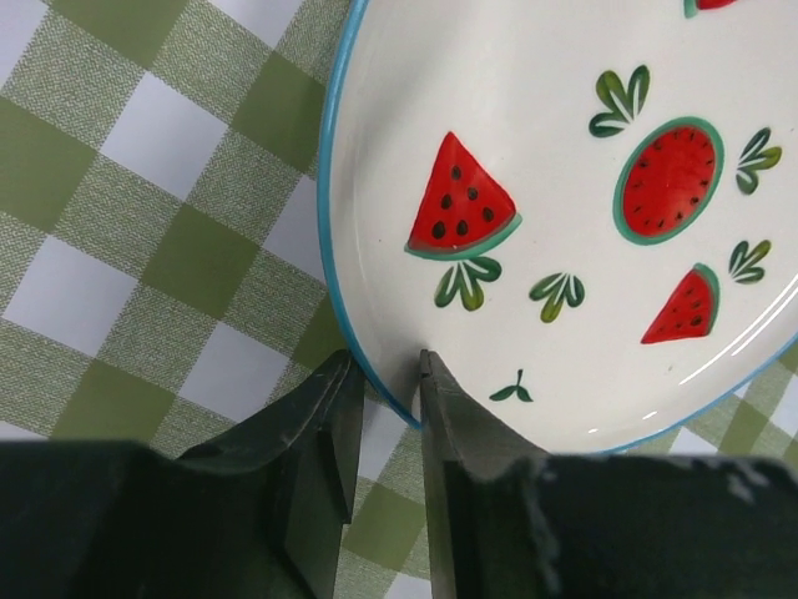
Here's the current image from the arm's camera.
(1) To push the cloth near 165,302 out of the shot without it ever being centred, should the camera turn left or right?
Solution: right
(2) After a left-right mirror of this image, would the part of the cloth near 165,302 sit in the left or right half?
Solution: right
